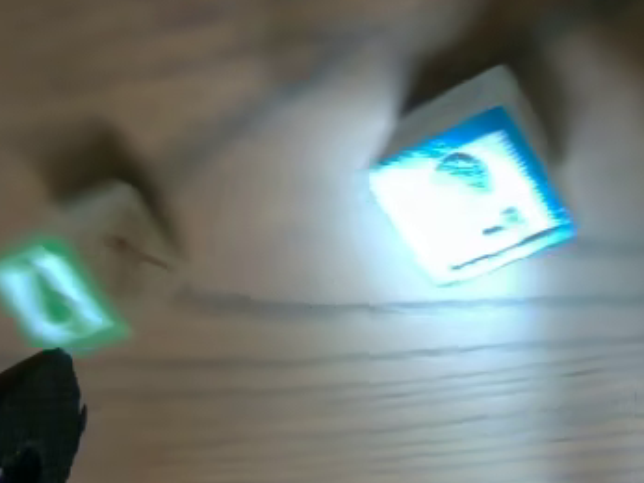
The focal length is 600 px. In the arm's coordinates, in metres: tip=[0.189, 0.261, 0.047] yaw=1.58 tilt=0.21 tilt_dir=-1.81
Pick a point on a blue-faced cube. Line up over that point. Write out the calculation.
Blue-faced cube: at (472, 195)
Going straight down, the gripper lands at: (414, 226)
Offset right in the picture ≈ 0.014 m
Offset up in the picture ≈ 0.023 m
Picture right, in the arm's axes = (cos(yaw), sin(yaw)) = (cos(1.58), sin(1.58)) = (-0.009, 1.000)
Picture up, in the arm's axes = (-sin(yaw), cos(yaw)) = (-1.000, -0.009)
Move = offset right × picture right + offset up × picture up = 0.014 × (-0.009, 1.000) + 0.023 × (-1.000, -0.009) = (-0.023, 0.014) m
Target = tip + move = (0.189, 0.261) + (-0.023, 0.014) = (0.166, 0.275) m
Length of the move = √((-0.023)² + 0.014²) = 0.027 m
Lined up before the move (within 0.02 m)? 0.027 ≥ 0.02, so no
